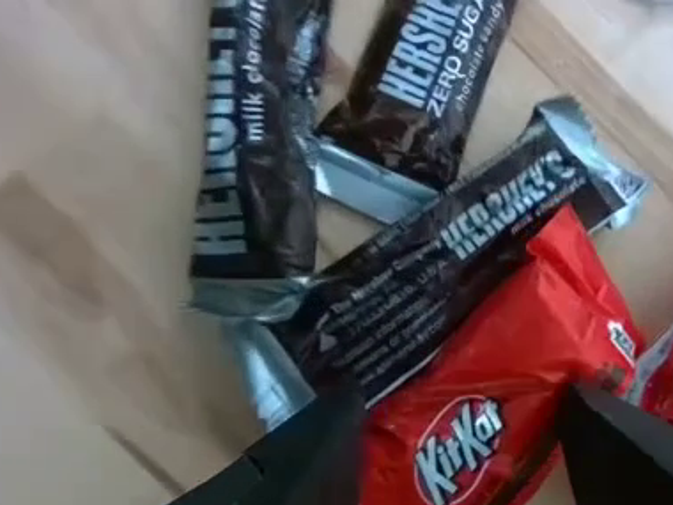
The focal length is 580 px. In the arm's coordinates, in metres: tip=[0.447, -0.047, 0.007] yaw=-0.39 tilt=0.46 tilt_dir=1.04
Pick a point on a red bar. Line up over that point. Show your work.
Red bar: pixel (470, 449)
Where the gripper would land: (481, 413)
Offset right in the picture ≈ -0.003 m
Offset up in the picture ≈ -0.006 m
Picture right, in the arm's axes = (cos(yaw), sin(yaw)) = (cos(-0.39), sin(-0.39)) = (0.925, -0.380)
Picture up, in the arm's axes = (-sin(yaw), cos(yaw)) = (0.380, 0.925)
Move = offset right × picture right + offset up × picture up = -0.003 × (0.925, -0.380) + (-0.006) × (0.380, 0.925) = (-0.005, -0.004) m
New position = tip + move = (0.447, -0.047) + (-0.005, -0.004) = (0.442, -0.051) m
Length of the move = √((-0.005)² + (-0.004)²) = 0.006 m
Lined up already (within 0.02 m)? 0.006 < 0.02, so yes
